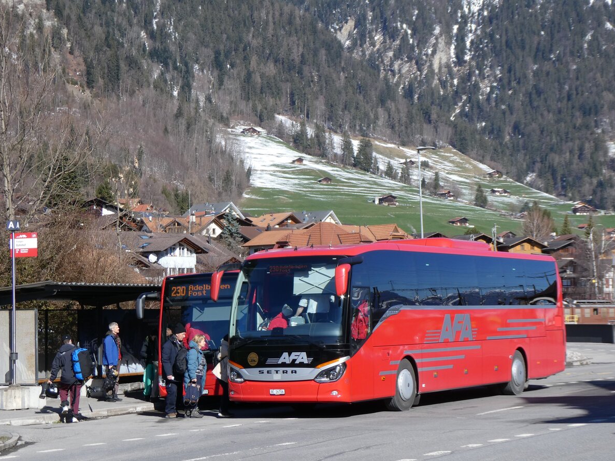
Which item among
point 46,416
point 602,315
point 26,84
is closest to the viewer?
point 46,416

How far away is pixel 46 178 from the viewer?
90.6ft

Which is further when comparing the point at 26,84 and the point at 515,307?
the point at 26,84

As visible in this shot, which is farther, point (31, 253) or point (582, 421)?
point (31, 253)

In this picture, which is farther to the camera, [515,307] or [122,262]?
[122,262]

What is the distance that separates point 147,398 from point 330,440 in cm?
838

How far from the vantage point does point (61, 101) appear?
4608cm

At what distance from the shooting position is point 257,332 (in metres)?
14.7

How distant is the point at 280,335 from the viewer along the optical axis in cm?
1445

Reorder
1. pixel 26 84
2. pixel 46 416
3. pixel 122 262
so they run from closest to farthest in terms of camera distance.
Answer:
pixel 46 416
pixel 26 84
pixel 122 262

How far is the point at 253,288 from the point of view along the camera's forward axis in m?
15.0

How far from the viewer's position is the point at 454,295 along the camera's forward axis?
56.9ft

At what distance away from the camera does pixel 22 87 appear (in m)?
27.1

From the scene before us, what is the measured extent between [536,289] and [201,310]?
8523 millimetres

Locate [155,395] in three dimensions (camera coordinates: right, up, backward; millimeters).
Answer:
(-3252, -3547, -17575)

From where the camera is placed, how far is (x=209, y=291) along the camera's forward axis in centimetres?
1784

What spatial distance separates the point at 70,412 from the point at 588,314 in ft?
166

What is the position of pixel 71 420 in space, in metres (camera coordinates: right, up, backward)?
(-4.47, -3.60, -15.51)

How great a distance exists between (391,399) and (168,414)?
14.3 feet

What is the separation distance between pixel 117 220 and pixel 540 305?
2328cm

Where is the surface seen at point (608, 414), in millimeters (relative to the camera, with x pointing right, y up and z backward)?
(5202, -3180, -14208)

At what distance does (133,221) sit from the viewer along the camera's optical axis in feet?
180

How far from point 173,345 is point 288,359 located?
2.78 meters
